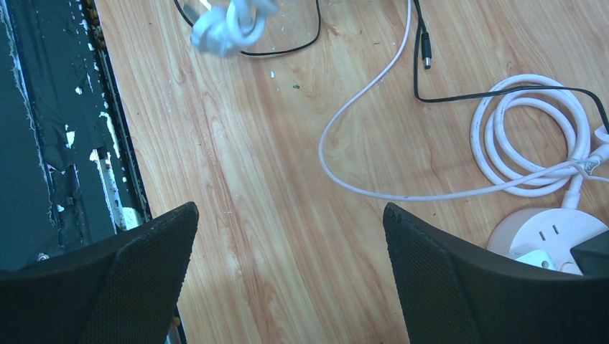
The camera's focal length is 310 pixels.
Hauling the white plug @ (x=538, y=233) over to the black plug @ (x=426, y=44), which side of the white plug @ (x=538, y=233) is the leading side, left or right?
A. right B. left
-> B.
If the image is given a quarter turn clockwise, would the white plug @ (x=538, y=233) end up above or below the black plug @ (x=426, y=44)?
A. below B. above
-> A.
